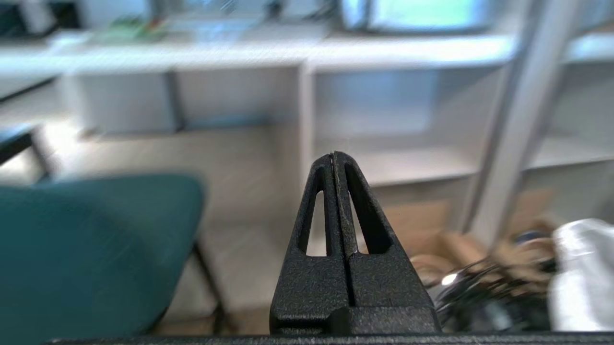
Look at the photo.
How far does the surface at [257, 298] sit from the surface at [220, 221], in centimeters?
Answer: About 51.1 centimeters, straight-line.
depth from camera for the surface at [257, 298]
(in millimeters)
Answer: The depth is 1121 millimeters.
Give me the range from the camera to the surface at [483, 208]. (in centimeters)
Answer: 102.5 centimeters from the camera.
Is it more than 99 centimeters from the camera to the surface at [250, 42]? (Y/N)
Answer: N.
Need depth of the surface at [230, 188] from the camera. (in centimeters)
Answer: It's roughly 176.2 centimeters from the lens.
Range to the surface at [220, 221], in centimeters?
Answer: It's about 151.2 centimeters away.
